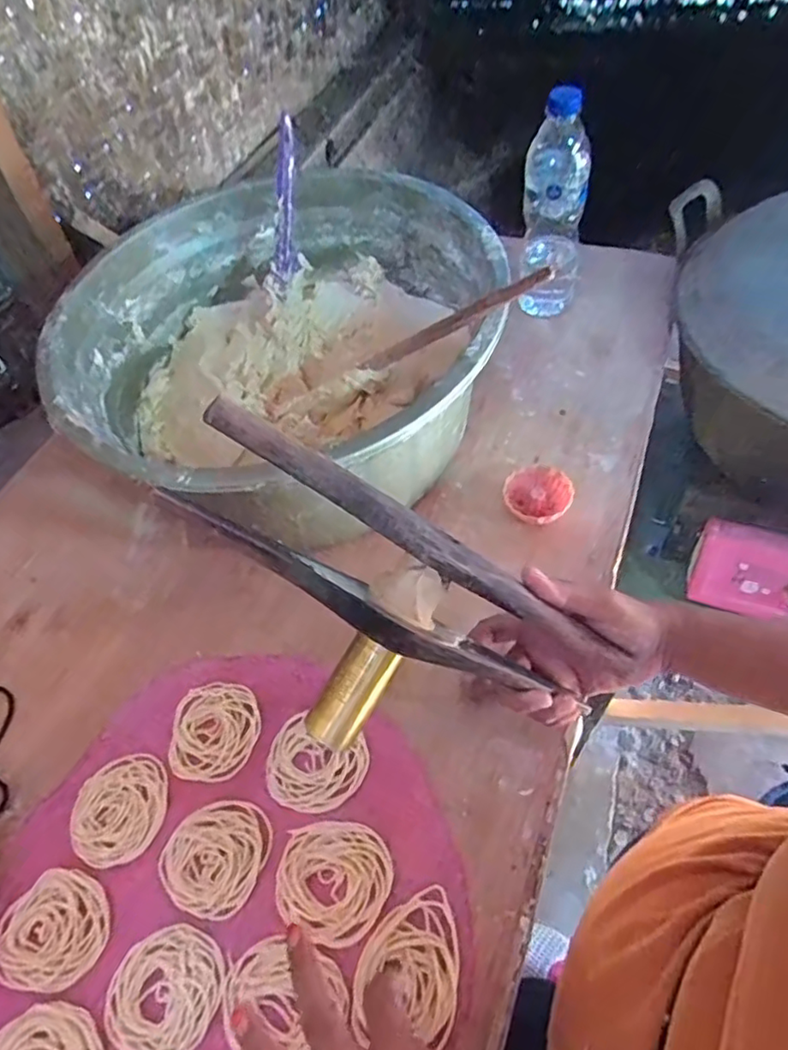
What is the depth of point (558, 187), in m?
0.631
